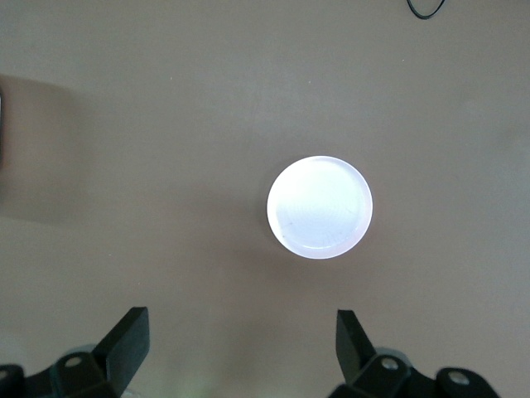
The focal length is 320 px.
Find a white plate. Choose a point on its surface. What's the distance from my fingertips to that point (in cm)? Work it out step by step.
Where the fingertips would meet: pixel (246, 317), depth ≈ 16.4 cm
White plate: pixel (319, 203), depth ≈ 57.4 cm
Ahead = object depth - fingertip depth = 57.4 - 16.4 = 41.0 cm
Right of the fingertips ≈ 10.4 cm
Down from the fingertips ≈ -5.4 cm
Total distance = sqrt(ahead^2 + right^2 + down^2) = sqrt(41.0^2 + 10.4^2 + (-5.4)^2) = 42.6 cm
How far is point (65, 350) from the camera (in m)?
0.66
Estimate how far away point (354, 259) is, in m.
0.59
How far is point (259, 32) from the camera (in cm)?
53.8
